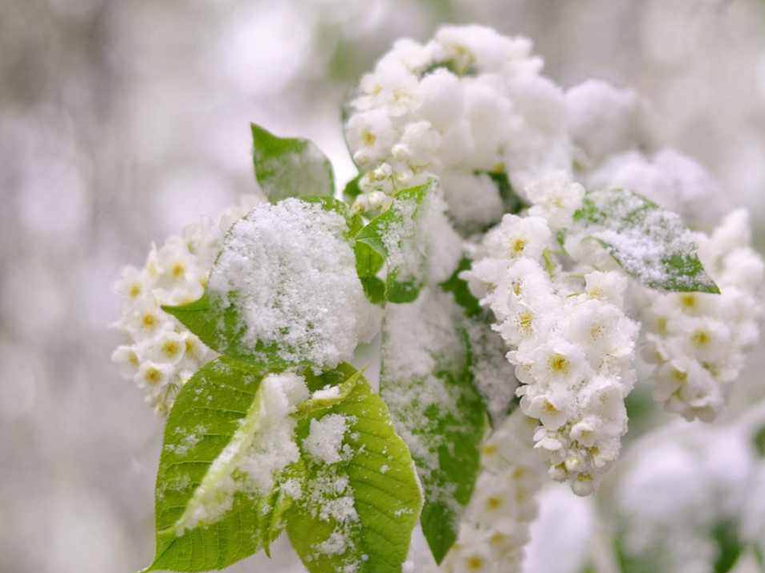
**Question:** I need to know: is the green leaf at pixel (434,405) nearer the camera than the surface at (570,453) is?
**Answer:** No.

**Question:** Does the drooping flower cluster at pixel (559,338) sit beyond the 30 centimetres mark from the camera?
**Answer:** No.

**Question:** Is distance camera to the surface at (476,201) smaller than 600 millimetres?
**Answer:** Yes.

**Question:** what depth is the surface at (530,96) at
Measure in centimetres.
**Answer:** 27.5

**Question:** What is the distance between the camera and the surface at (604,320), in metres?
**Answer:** 0.214

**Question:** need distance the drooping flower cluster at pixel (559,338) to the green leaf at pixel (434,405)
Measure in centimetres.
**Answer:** 4.6

